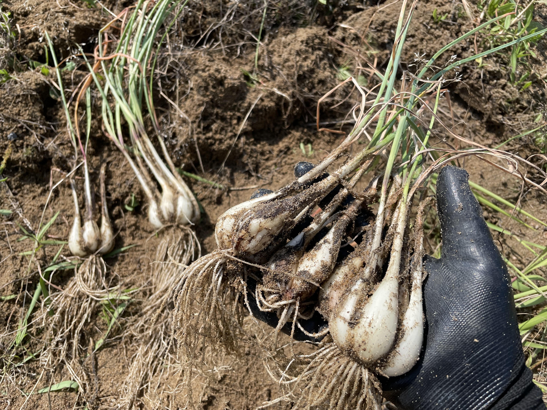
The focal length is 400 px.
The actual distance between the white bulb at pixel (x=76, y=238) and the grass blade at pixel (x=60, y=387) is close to 0.110 metres.
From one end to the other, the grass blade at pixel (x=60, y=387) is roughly 0.032 metres.
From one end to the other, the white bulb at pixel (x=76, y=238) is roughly 0.033 metres.
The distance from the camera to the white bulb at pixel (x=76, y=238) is 0.319 metres.
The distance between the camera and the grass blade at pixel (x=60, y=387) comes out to 0.290 metres.
